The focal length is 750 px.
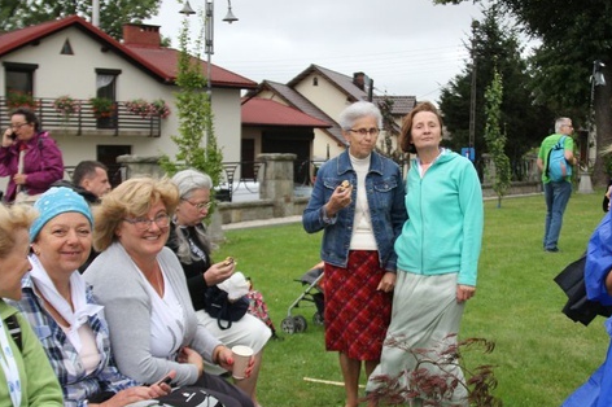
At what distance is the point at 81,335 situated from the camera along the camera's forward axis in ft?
10.3

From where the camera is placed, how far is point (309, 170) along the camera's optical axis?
3012 cm

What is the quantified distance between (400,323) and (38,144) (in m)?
4.75

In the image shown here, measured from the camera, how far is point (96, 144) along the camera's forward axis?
1243 inches

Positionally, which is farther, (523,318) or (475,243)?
(523,318)

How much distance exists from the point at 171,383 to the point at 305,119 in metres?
38.5

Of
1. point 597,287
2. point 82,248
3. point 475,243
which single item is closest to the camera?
point 597,287

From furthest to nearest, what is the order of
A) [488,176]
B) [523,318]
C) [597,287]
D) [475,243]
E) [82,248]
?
[488,176] > [523,318] > [475,243] > [82,248] > [597,287]

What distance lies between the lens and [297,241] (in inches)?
507

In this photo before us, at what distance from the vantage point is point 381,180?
4.50 metres

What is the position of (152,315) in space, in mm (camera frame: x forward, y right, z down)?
(3529, -713, 523)

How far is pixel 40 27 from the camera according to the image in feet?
97.5

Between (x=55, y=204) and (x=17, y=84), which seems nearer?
(x=55, y=204)

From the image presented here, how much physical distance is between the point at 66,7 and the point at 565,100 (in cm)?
3364

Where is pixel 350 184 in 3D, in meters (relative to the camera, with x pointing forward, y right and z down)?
(4.49, 0.27, -0.11)

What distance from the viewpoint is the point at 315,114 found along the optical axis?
4787 cm

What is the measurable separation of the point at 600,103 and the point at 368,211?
26.3 meters

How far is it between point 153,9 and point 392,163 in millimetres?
47978

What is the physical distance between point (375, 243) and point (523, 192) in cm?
2694

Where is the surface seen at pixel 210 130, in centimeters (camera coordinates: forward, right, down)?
(1147, -142, -109)

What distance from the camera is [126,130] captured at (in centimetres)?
3142

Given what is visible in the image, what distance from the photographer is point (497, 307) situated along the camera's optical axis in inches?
300

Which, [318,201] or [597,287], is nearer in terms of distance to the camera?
[597,287]
